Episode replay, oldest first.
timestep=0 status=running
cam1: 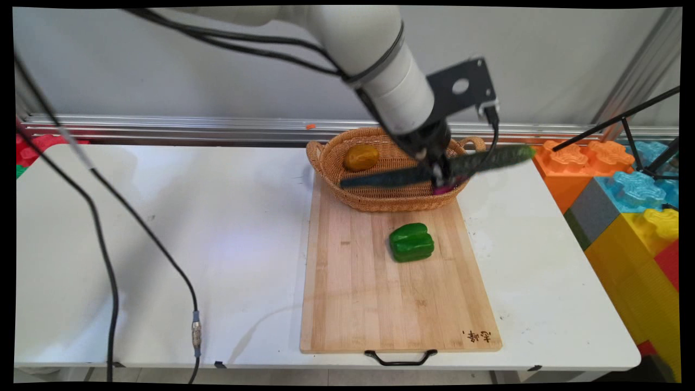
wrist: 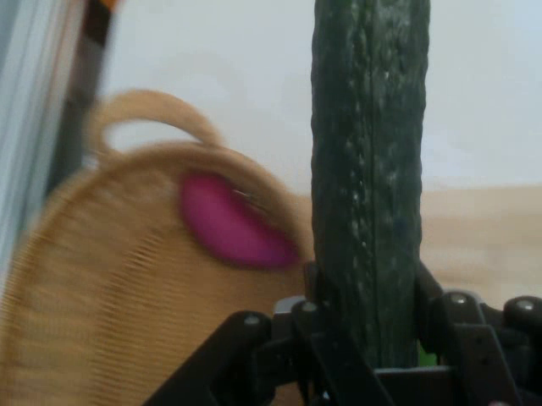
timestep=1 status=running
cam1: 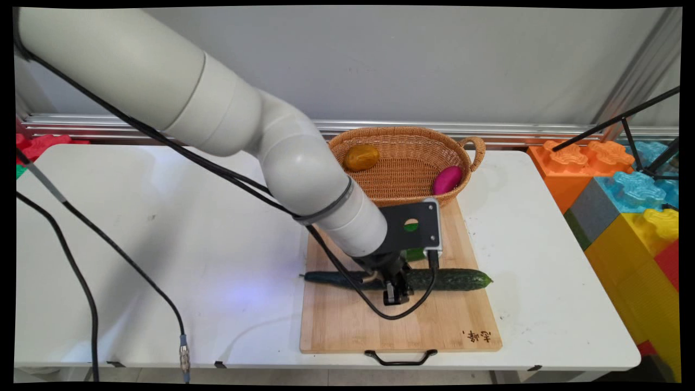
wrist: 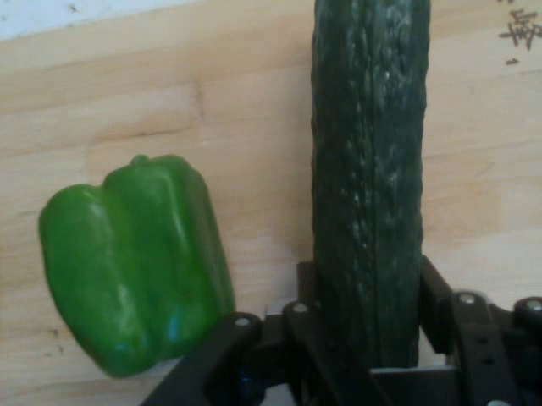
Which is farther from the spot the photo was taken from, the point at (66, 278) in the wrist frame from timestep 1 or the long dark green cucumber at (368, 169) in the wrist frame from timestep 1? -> the point at (66, 278) in the wrist frame from timestep 1
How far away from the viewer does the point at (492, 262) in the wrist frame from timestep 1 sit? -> 0.224 m
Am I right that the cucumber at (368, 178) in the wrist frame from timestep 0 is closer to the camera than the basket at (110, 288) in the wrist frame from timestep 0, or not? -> yes
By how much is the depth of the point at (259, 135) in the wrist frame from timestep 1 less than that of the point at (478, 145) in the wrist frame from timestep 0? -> 0.132 m
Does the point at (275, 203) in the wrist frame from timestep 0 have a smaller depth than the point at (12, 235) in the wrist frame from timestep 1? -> no
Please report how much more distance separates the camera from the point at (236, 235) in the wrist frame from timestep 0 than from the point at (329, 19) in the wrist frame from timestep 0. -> 0.236 m
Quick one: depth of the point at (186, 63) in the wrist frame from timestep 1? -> 0.265 m
